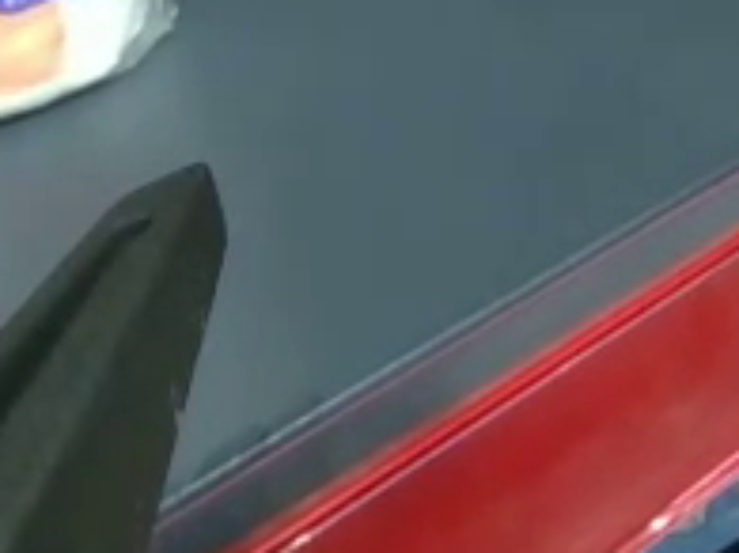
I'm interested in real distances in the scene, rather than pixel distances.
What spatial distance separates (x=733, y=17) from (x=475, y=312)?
3.71 inches

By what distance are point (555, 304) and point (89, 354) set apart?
0.103 meters

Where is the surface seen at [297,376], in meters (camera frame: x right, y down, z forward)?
(-0.010, 0.015, 0.189)

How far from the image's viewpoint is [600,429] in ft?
0.644

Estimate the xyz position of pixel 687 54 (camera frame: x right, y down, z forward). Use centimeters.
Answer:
(6.1, -4.3, 23.2)

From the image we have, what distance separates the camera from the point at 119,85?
25.6cm

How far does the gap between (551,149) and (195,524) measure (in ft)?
0.298

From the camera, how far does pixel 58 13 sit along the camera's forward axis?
242 mm

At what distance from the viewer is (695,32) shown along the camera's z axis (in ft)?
0.783

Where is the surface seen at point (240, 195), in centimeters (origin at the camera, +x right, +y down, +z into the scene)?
(-2.1, -1.4, 22.3)

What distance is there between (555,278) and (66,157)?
0.320ft

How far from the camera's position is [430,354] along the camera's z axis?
188 millimetres

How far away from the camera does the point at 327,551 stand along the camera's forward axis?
0.178 metres

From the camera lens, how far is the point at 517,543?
19.3 cm

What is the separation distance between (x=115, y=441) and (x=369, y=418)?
0.081m

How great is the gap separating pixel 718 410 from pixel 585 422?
2.9cm

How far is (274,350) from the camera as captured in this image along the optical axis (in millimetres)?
193

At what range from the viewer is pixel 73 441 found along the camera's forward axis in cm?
9.7
